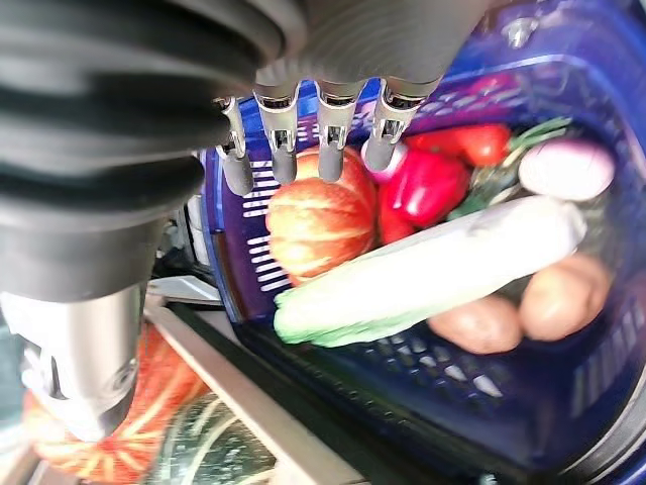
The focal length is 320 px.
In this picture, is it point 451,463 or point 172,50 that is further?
point 451,463

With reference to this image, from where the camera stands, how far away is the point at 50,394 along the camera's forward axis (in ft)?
0.229

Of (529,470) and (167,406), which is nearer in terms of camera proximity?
(529,470)

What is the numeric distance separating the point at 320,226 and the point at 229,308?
0.689 feet

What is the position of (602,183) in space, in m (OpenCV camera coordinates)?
(0.257, -0.064, 0.278)

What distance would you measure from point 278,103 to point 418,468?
0.304 meters

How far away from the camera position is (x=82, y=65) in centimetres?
4.2

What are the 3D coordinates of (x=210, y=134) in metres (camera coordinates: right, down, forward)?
(-0.019, -0.024, 0.063)

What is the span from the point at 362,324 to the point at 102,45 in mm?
365

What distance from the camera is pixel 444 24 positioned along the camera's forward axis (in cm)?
7.4

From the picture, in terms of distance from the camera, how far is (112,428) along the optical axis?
0.277 ft

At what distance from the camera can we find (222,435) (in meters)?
0.336

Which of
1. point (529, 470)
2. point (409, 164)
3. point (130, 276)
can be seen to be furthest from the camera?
point (409, 164)

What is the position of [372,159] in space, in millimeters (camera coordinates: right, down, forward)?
(35, -52, 169)

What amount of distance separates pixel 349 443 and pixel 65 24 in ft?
1.105

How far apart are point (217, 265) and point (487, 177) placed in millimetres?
386

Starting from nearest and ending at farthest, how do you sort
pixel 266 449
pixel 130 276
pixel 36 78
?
pixel 36 78
pixel 130 276
pixel 266 449

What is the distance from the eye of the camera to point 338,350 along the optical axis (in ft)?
1.480

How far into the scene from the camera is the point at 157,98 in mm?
51

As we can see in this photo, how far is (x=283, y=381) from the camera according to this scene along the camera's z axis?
1.267ft

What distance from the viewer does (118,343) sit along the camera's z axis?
6.9cm

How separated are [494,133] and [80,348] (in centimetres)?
39.2

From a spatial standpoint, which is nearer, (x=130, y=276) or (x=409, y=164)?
(x=130, y=276)
